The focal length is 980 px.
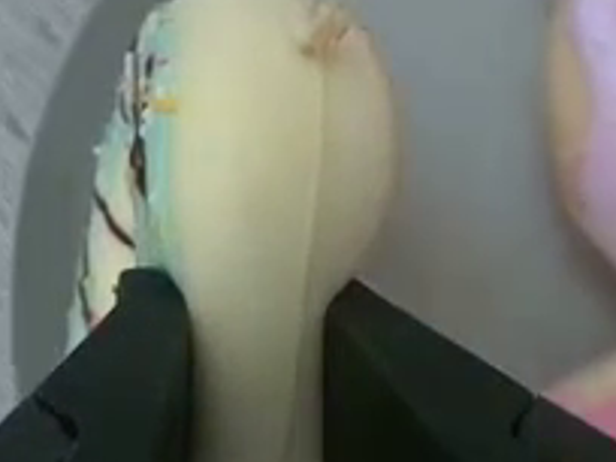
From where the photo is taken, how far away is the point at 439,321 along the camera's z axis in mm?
179

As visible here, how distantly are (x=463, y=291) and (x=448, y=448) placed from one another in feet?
0.356

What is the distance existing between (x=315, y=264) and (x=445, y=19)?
0.099 meters

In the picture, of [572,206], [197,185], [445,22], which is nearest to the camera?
[197,185]

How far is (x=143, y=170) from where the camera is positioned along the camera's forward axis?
0.100m

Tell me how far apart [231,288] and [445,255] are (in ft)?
0.302

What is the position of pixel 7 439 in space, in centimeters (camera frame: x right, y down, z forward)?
(-2.1, 1.5, 6.8)

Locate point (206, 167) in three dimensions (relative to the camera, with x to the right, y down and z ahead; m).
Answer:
(-0.010, -0.006, 0.094)

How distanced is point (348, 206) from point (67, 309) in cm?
9.6

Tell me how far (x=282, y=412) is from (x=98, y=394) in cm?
2.5

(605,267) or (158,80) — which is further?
(605,267)

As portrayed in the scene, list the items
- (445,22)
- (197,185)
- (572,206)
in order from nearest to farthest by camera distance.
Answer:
(197,185), (572,206), (445,22)

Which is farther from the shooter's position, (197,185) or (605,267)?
(605,267)

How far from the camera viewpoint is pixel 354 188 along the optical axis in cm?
9.9

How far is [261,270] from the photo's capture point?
93mm

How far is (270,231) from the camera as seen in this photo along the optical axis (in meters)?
0.094

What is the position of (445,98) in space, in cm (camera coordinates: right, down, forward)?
(2.4, -2.4, 18.1)

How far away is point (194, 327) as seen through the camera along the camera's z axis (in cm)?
9.6

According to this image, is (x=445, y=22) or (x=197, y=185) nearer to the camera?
(x=197, y=185)

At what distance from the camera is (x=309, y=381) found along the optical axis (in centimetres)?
9.7

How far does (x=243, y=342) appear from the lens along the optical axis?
9.3 cm

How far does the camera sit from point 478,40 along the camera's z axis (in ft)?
0.591
